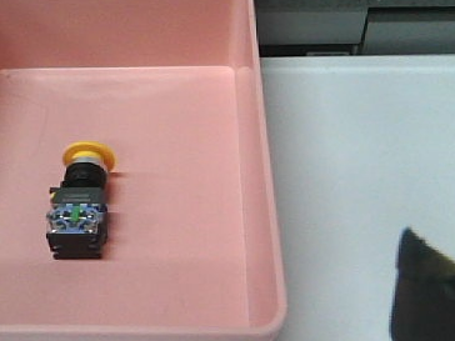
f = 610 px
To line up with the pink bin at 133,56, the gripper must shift left.
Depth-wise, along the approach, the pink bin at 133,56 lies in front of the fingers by 0.44 meters.
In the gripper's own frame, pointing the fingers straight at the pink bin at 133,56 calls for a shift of 0.04 meters to the left and 0.06 meters down.
